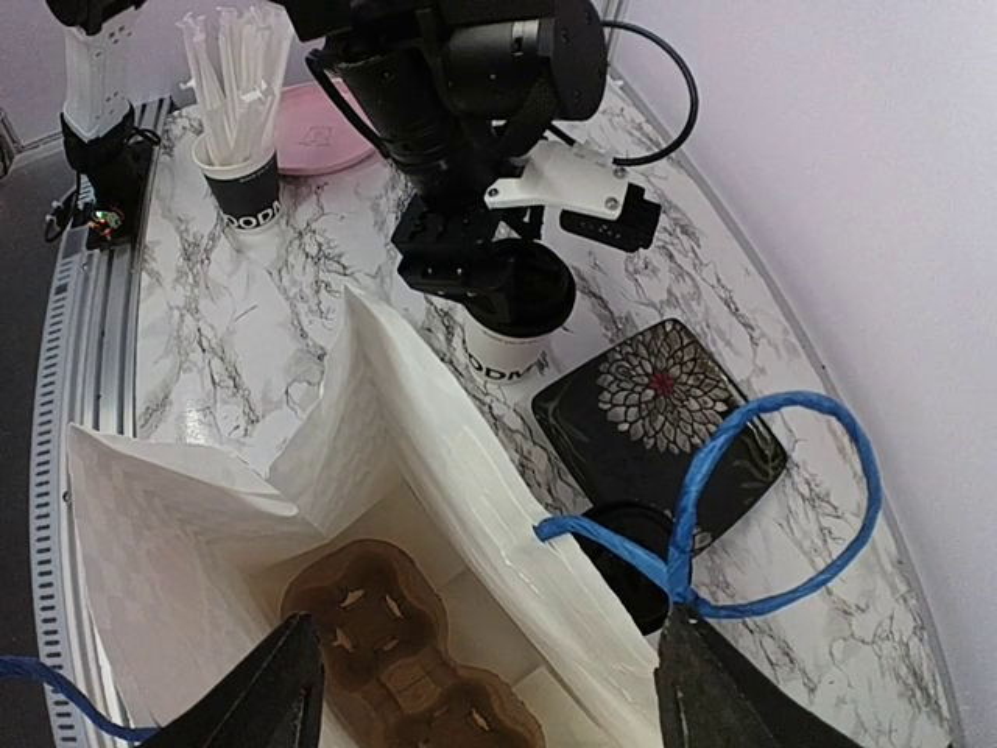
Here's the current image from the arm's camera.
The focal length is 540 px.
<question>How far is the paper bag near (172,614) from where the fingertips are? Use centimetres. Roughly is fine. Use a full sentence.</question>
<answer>The gap between the jaw tips and the paper bag near (172,614) is about 12 centimetres.</answer>
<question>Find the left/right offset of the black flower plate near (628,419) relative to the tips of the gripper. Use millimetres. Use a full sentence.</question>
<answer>To be in line with the black flower plate near (628,419), the fingertips should slide 129 millimetres to the right.</answer>
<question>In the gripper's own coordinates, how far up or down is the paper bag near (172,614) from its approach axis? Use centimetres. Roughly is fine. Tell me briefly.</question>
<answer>Move the gripper 5 centimetres down.</answer>
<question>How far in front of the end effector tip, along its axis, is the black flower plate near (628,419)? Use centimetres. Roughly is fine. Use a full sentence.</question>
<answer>Only counting the approach direction, the black flower plate near (628,419) is forward of the fingertip plane by 34 centimetres.</answer>
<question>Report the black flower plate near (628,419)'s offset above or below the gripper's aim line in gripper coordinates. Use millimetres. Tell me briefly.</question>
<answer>It's 159 millimetres down in the gripper's frame.</answer>
